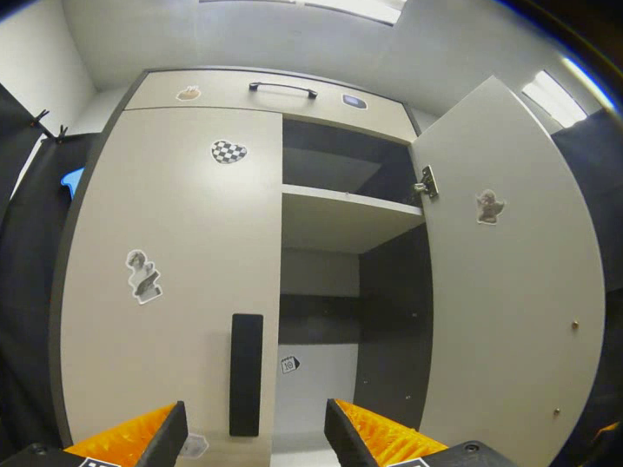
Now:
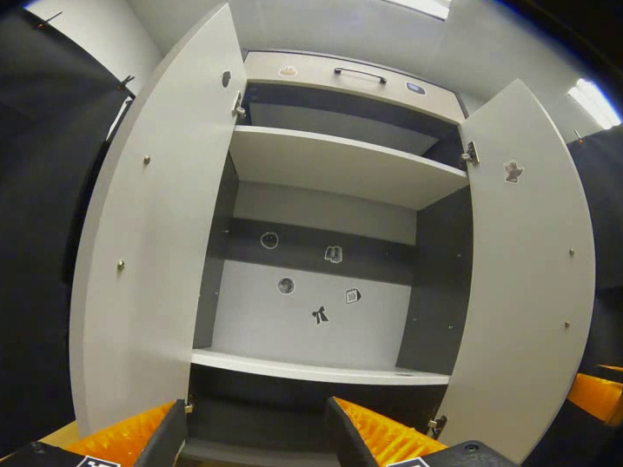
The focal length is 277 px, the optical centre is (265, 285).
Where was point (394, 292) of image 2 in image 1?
[337, 354]
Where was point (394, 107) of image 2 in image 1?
[327, 128]
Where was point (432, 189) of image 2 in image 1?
[377, 230]
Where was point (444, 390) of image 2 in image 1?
hidden
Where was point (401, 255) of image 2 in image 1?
[343, 310]
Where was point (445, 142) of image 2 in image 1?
[390, 168]
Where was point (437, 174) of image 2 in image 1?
[383, 213]
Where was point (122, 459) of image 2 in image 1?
on the gripper
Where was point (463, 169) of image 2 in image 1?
[417, 204]
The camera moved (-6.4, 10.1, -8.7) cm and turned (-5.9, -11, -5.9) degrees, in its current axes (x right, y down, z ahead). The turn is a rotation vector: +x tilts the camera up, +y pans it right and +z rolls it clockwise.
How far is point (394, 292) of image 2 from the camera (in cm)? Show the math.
Same point in image 1: (337, 354)
Lens distortion: too large to triangulate
Estimated depth ~ 64.1 cm
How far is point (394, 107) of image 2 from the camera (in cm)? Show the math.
Same point in image 1: (327, 128)
Lens distortion: too large to triangulate
Estimated depth ~ 39.3 cm
